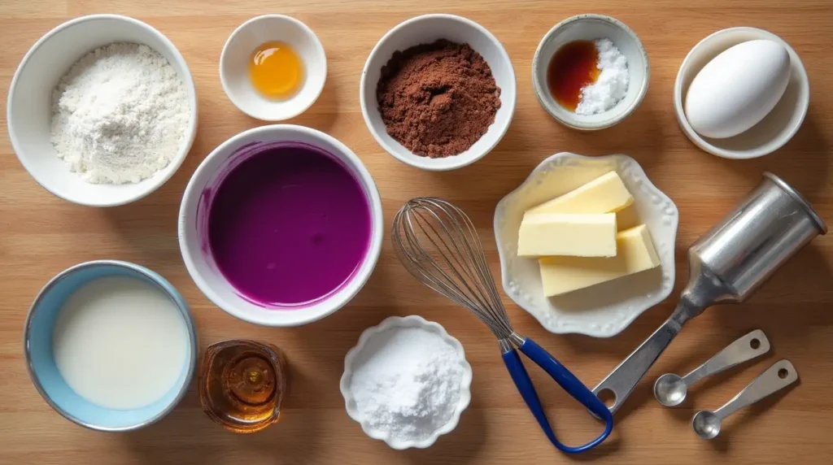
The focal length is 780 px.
Q: Give an estimate of the distance between the silver measuring cup seen at (x=726, y=268) and the white ceramic bowl seen at (x=199, y=223).
[a] 34 mm
[b] 332 mm
[c] 155 mm
[d] 72 mm
A: [b] 332 mm
Q: Say how far the metal whisk seen at (x=474, y=289) is from the bowl of white flour seen at (x=102, y=110).
[a] 265 mm
[b] 60 mm
[c] 126 mm
[d] 29 mm
A: [a] 265 mm
Q: Checking: how far is the metal whisk from my camera right now?
[a] 117 mm
[b] 534 mm
[c] 1140 mm
[d] 250 mm
A: [b] 534 mm
Q: Find the distance between the scalloped white bowl seen at (x=600, y=297) and the camera.
[a] 218 mm
[b] 521 mm
[c] 805 mm
[d] 337 mm
A: [b] 521 mm
